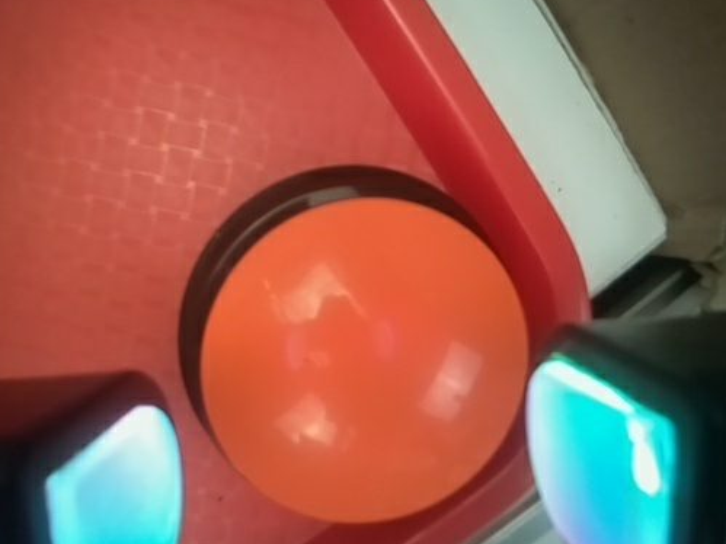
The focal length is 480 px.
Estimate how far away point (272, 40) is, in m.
0.13
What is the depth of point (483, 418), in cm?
10.4
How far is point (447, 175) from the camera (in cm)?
13.3
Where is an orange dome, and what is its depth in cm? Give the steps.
Location: (363, 368)
Endpoints: (253, 483), (476, 235)
Apparent span = √((476 − 253)² + (483 − 235)²) = 334 px
Real span ≈ 6.9 cm
Distance = focal length × real span ÷ apparent span = 480 × 6.9 ÷ 334 = 9.9 cm
